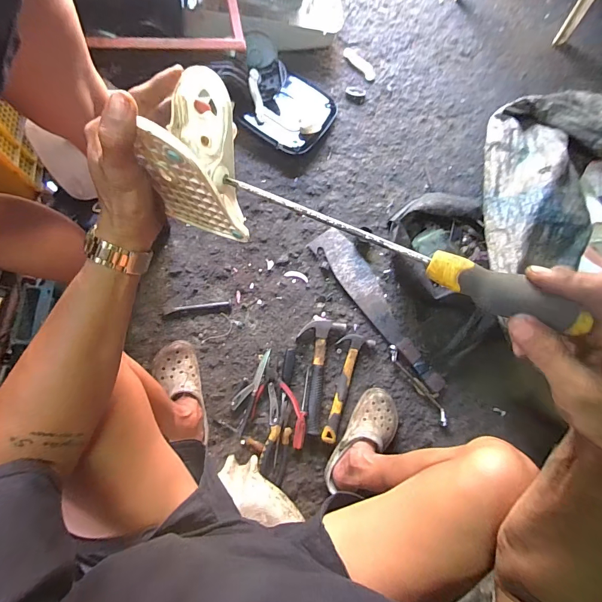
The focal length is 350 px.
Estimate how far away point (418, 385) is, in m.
0.908
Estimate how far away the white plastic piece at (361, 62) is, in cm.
113.3
